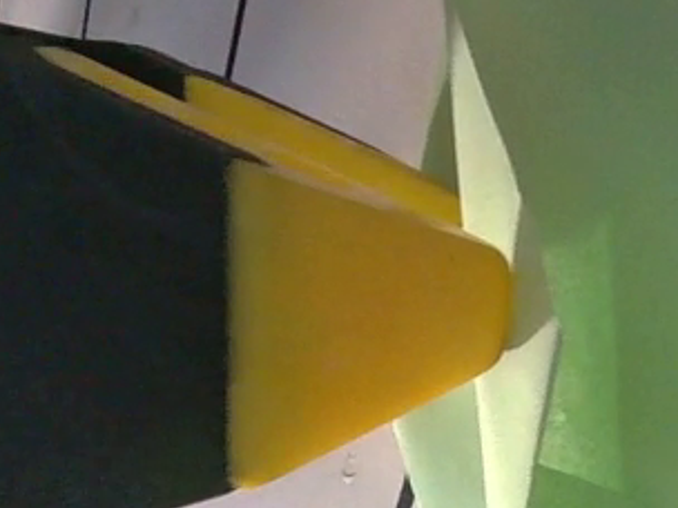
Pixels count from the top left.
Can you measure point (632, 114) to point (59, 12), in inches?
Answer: 9.8
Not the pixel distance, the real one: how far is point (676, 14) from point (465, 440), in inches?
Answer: 3.1
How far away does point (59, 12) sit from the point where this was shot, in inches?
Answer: 12.8
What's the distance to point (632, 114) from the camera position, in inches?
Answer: 5.1
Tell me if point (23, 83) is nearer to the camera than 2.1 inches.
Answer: No
